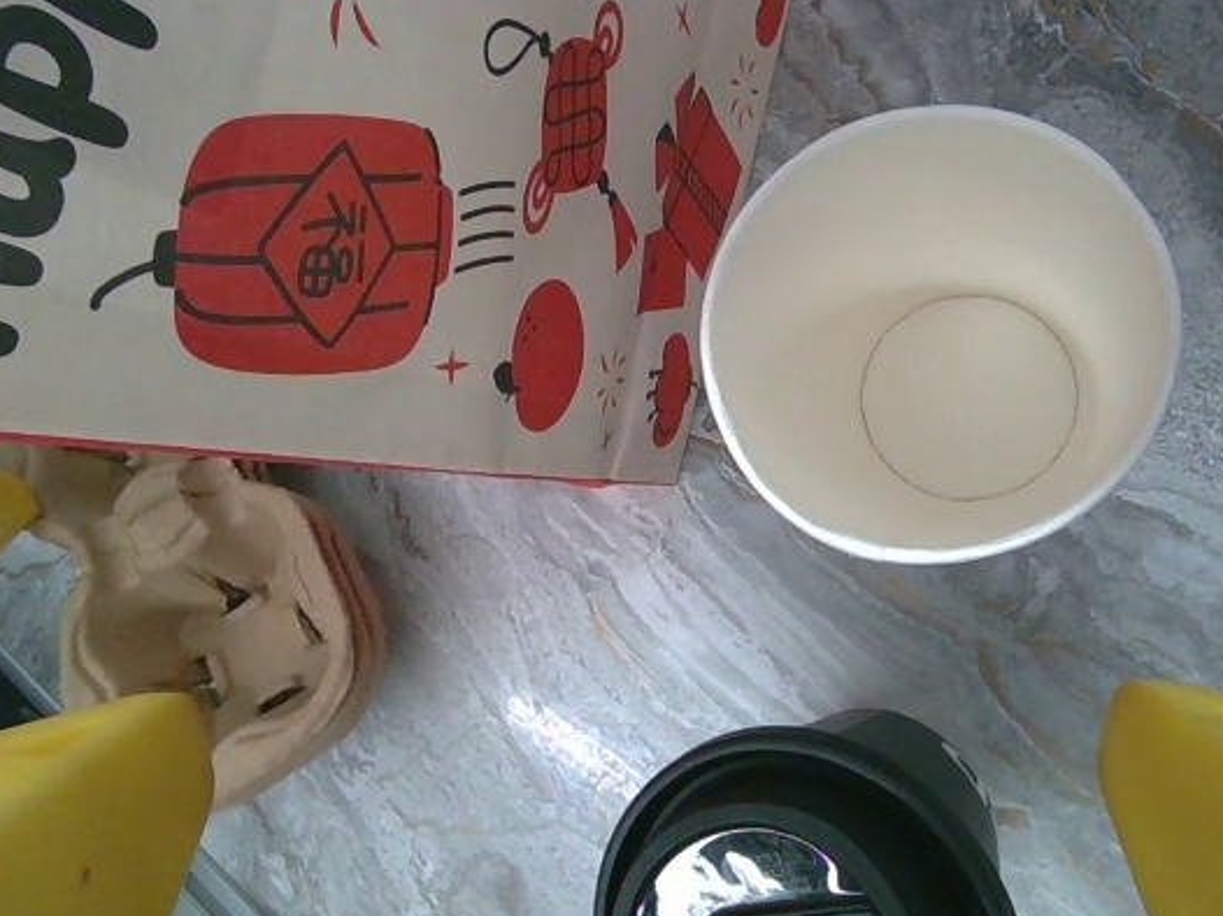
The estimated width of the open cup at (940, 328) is 8.7 centimetres.
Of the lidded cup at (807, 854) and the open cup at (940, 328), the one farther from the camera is the open cup.
